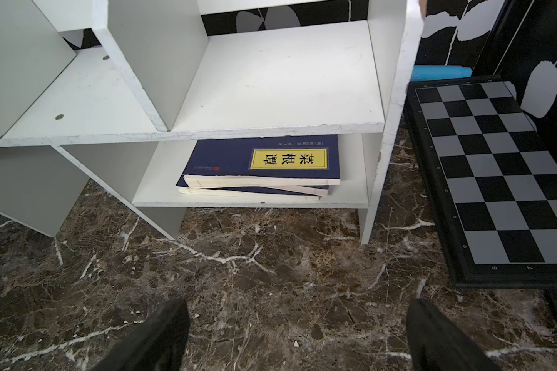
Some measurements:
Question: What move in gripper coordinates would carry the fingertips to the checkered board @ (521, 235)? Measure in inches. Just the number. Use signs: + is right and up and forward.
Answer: (+11.6, -5.6, +7.9)

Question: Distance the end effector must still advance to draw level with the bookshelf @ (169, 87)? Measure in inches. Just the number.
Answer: 6.6

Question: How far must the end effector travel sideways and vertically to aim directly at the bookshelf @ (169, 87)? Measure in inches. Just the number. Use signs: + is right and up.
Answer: (-4.4, +1.6)

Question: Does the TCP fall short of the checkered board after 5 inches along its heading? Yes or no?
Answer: yes

